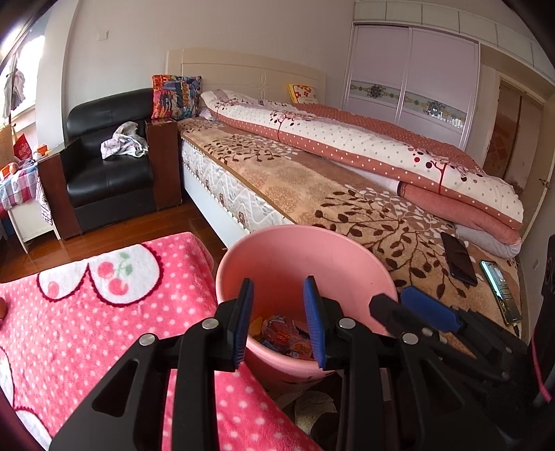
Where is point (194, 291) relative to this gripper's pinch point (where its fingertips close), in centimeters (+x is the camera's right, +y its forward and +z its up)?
(-10.2, 10.8, -4.2)

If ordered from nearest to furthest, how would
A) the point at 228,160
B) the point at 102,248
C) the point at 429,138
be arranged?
the point at 228,160, the point at 102,248, the point at 429,138

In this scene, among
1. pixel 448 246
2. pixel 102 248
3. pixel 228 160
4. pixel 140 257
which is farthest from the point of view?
pixel 102 248

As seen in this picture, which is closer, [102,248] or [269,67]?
[102,248]

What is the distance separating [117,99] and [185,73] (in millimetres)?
574

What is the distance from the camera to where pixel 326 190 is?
1.634ft

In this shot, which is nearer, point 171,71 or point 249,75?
point 171,71

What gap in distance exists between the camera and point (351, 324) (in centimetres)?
7.8

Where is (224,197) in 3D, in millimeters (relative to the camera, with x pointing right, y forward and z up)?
(-193, 755, 112)

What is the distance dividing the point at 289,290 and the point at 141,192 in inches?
43.95

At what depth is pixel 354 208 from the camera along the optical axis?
17.26 inches

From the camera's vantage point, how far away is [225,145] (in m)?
0.77

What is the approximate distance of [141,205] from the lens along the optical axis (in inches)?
43.13

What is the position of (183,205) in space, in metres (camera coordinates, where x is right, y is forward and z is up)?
(-0.615, 1.292, 0.153)

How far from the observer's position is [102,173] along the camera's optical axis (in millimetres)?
863

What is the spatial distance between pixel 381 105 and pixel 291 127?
226.5 centimetres

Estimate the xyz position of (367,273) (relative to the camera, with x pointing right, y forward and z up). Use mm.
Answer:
(136, 299, -69)

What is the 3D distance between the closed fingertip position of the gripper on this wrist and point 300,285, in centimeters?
26.2

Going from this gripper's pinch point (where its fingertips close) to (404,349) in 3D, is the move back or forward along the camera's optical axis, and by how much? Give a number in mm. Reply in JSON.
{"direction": "back", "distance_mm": 71}

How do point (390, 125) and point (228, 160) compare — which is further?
point (390, 125)

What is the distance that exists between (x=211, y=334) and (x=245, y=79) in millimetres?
2074

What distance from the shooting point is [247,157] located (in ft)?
2.17

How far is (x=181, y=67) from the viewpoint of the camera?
1204 millimetres

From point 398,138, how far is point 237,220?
1.17 metres

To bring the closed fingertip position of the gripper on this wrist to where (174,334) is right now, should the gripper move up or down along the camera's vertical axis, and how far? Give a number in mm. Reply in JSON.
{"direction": "down", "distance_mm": 82}

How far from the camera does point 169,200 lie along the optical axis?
1.22m

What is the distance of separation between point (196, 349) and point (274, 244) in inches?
10.63
